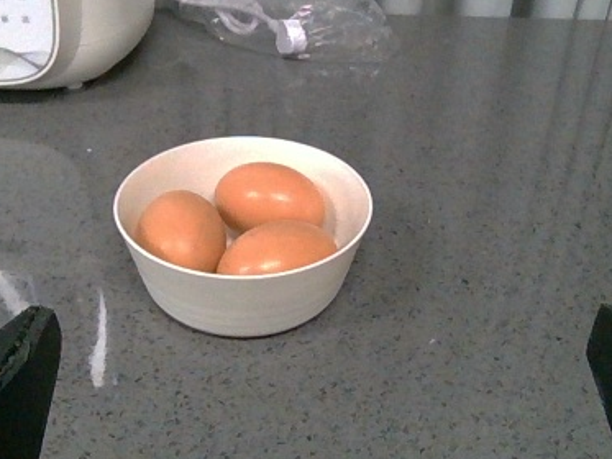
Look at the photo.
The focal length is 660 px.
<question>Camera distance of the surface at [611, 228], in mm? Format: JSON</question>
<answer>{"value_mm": 379}</answer>
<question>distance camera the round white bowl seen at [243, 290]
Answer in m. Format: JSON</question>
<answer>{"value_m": 0.264}</answer>
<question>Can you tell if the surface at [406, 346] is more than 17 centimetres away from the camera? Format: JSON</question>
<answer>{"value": true}</answer>
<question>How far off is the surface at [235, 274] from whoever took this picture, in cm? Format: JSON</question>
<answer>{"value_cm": 27.4}</answer>
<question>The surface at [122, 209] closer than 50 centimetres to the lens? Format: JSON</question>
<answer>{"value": true}</answer>
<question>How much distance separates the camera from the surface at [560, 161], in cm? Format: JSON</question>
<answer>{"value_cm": 44.4}</answer>
